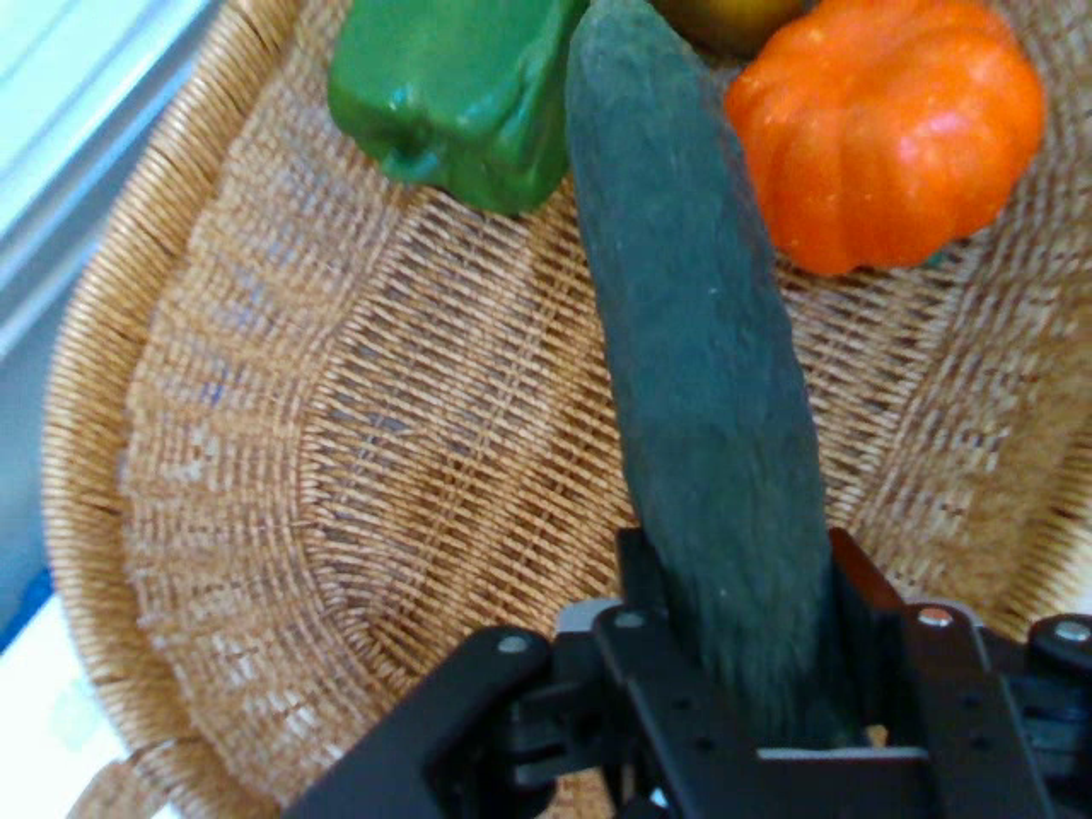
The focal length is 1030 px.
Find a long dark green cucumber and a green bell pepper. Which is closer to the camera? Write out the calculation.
Long dark green cucumber: pixel (708, 393), depth ≈ 16.2 cm
Green bell pepper: pixel (451, 84), depth ≈ 29.4 cm
Depths: 16.2 < 29.4
Closer: long dark green cucumber
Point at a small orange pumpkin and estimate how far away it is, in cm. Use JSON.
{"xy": [889, 128], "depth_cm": 26.3}
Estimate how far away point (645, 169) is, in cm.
17.3
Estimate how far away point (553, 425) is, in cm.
33.6
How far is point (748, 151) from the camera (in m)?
0.28
